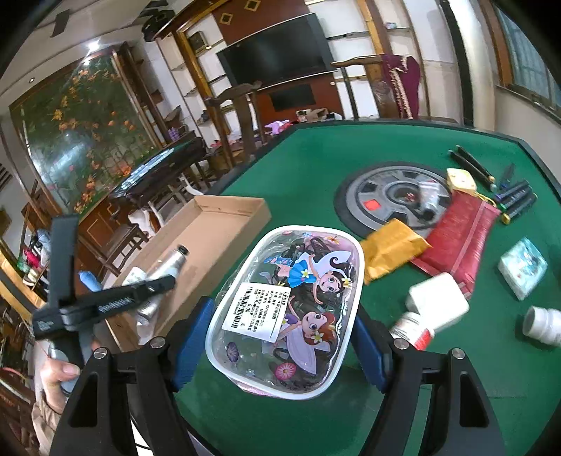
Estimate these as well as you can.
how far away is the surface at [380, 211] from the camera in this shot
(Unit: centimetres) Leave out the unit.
27.8
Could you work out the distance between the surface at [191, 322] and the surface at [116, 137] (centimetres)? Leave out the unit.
337.7
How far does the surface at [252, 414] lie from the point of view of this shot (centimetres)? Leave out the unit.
14.9
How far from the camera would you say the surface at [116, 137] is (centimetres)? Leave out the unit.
212.9
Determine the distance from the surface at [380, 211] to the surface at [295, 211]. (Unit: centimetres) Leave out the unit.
13.5
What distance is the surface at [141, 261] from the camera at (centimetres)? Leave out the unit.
35.8
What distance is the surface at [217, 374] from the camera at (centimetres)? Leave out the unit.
18.9
